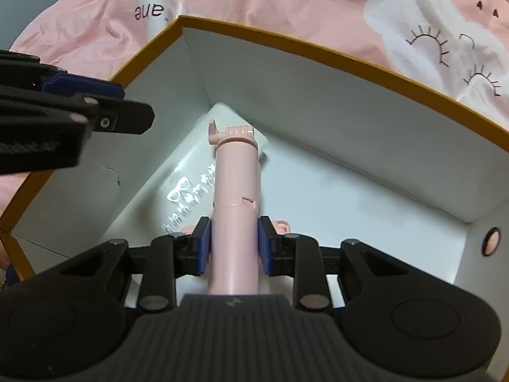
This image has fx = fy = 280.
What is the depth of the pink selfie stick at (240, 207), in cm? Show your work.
Real span: about 2.3 cm
Edges: (213, 207), (258, 207)
Apparent span = 258 - 213 = 45 px
Distance = focal length * real span / apparent span = 280 * 2.3 / 45 = 14.3 cm
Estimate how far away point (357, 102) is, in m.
0.165
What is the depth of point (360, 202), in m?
0.213
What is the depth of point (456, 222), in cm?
17.9
